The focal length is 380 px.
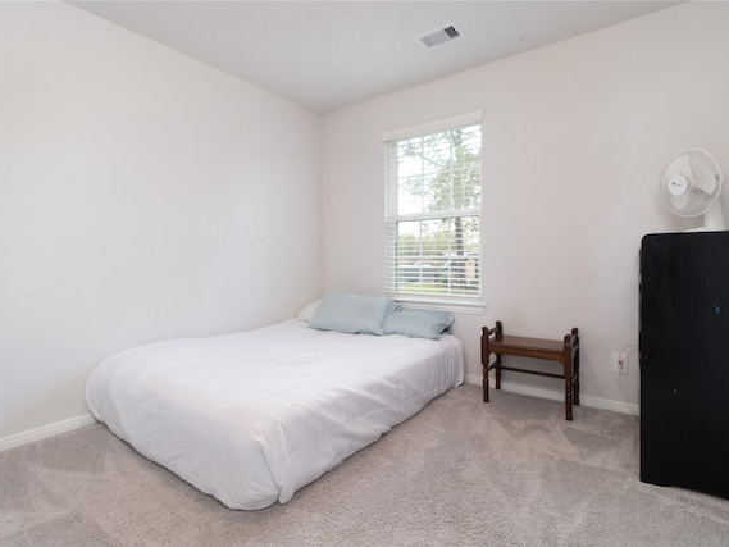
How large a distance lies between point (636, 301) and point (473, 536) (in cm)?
191

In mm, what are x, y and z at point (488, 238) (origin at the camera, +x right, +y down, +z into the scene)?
(1010, -280, 3085)

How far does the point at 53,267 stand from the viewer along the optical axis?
2.35 m

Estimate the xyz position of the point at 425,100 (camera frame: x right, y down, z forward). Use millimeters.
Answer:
(548, -1528, 3381)

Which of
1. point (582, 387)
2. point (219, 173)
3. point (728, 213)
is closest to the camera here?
point (728, 213)

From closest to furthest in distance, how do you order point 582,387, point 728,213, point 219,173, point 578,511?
point 578,511 → point 728,213 → point 582,387 → point 219,173

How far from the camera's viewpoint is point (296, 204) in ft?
12.7

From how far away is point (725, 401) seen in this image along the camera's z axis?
158 cm

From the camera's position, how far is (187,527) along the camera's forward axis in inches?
59.2

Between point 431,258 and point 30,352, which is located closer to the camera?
point 30,352

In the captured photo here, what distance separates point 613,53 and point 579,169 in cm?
77

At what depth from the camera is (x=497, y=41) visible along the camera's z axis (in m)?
2.73

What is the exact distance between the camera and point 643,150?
2.45 metres

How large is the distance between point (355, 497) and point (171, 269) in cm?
212

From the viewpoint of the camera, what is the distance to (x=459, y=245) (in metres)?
3.30

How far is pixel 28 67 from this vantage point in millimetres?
2244

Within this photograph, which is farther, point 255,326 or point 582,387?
point 255,326

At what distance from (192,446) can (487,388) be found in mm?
1935

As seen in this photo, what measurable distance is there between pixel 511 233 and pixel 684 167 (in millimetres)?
1157

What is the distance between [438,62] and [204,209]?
2.20 meters

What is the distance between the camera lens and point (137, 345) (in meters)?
2.72

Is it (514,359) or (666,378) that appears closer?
(666,378)

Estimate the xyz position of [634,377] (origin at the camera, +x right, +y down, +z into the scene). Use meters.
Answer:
(1.80, 0.69, 2.51)
